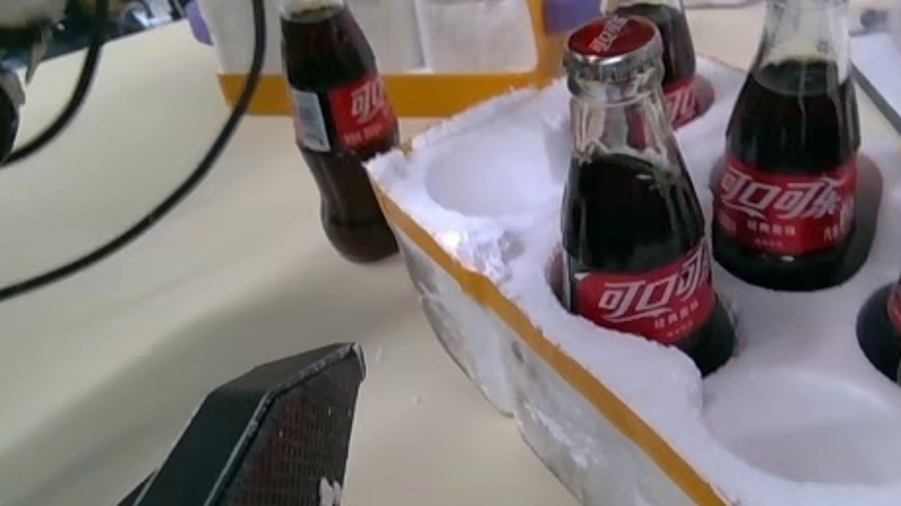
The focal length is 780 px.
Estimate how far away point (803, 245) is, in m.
0.269
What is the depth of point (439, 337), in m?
0.367
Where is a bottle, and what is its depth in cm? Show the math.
Pixel: (636, 245)
Endpoints: (563, 219), (691, 186)
Size in the image = sqrt((691 - 563)**2 + (219 - 186)**2) = 132 px
True size ~ 4.1 cm
Depth = focal length * true size / size in the image = 780 * 4.1 / 132 = 24.2 cm
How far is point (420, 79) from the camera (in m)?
0.538
